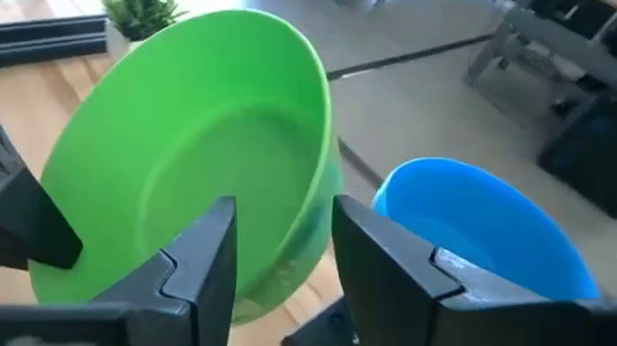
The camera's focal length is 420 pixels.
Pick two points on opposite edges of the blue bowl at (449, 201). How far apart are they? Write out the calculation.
Actual span ≈ 11.7 cm
Edges: (391, 173), (588, 272)
Span in the image = √((588 − 391)² + (272 − 173)²) = 220 px
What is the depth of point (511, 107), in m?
2.663
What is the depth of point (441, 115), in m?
2.412
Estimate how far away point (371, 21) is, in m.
3.188
